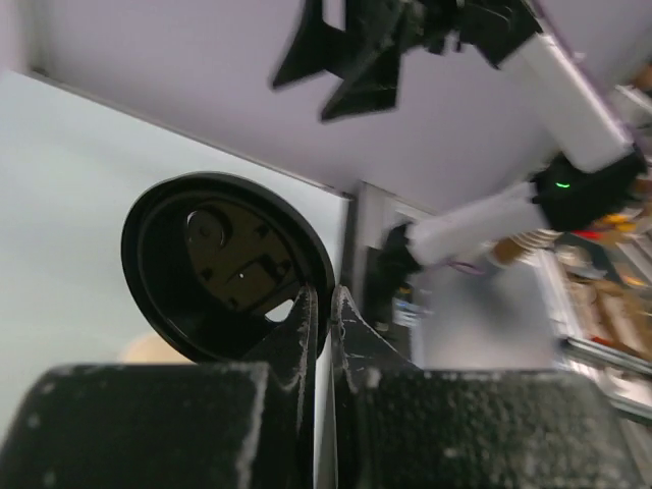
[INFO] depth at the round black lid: 174 mm
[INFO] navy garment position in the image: No navy garment visible
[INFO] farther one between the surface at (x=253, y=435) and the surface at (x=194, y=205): The surface at (x=194, y=205)
